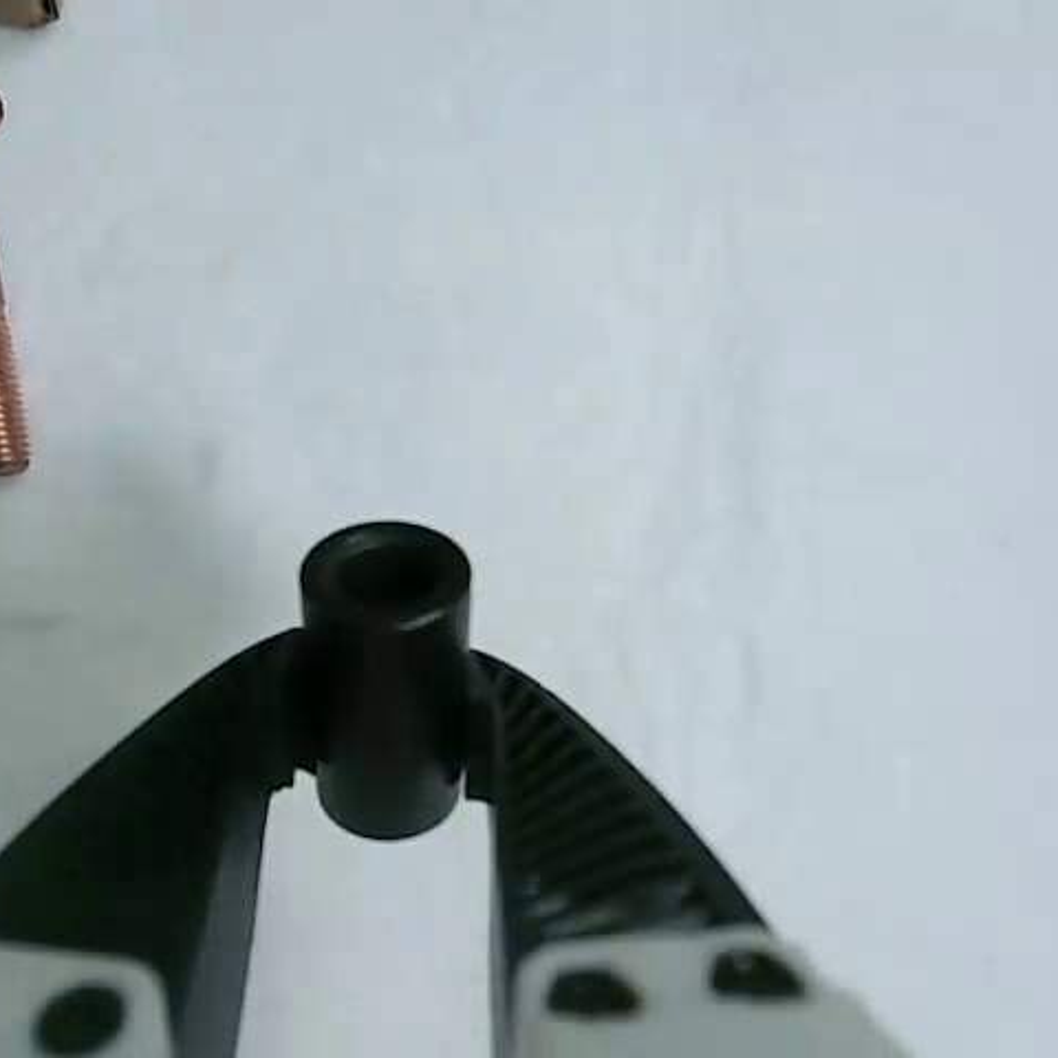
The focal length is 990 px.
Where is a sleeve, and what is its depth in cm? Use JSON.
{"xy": [389, 660], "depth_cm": 11.3}
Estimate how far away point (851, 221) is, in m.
0.20
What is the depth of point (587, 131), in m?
0.20
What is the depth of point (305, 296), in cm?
18.7
